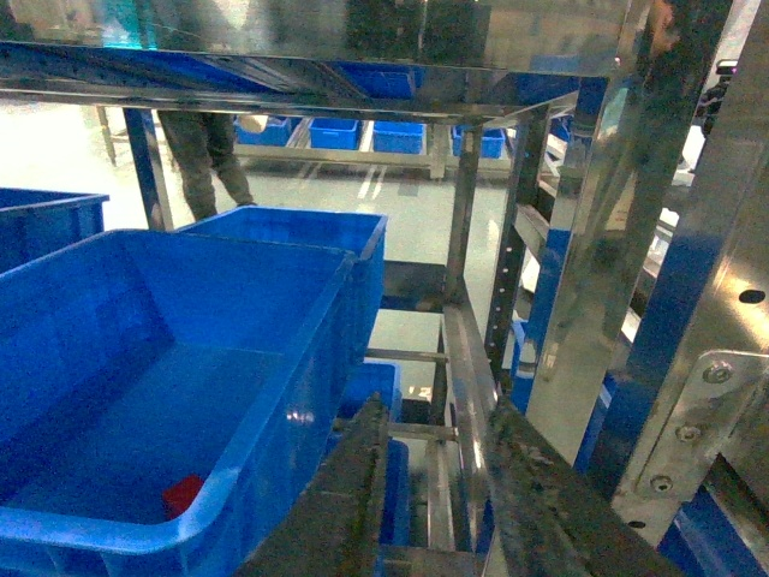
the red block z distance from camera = 41.1 centimetres
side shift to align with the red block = 19.3 centimetres left
